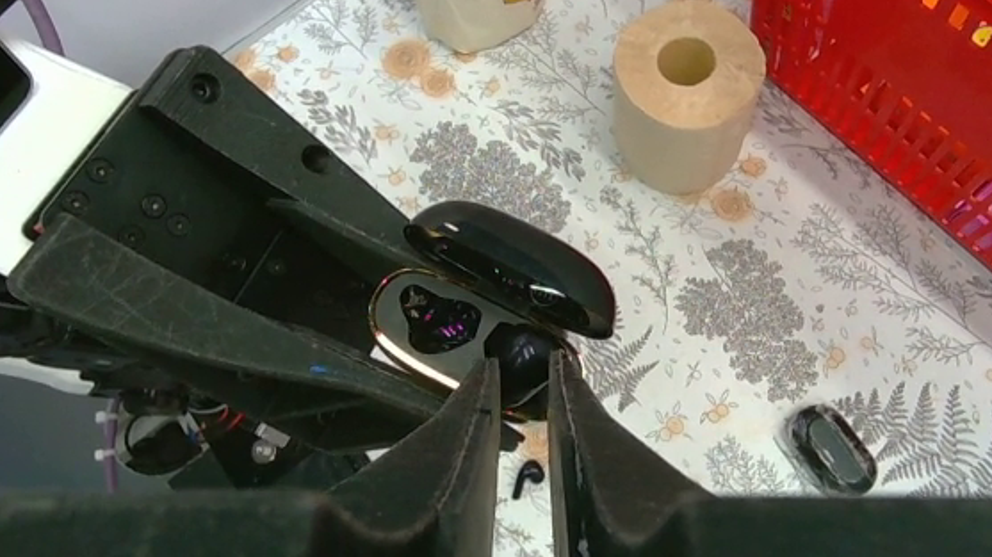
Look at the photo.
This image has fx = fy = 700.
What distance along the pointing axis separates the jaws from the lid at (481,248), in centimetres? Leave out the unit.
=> 2.4
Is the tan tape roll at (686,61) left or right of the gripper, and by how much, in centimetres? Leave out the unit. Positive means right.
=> +11.1
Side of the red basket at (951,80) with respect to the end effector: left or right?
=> right
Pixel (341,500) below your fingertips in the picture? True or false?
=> true
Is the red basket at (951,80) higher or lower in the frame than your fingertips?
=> higher
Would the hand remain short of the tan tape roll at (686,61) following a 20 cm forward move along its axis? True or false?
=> true
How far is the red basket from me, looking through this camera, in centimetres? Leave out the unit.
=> 41.2
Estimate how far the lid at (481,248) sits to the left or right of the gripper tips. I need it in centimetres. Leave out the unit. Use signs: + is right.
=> -1.0
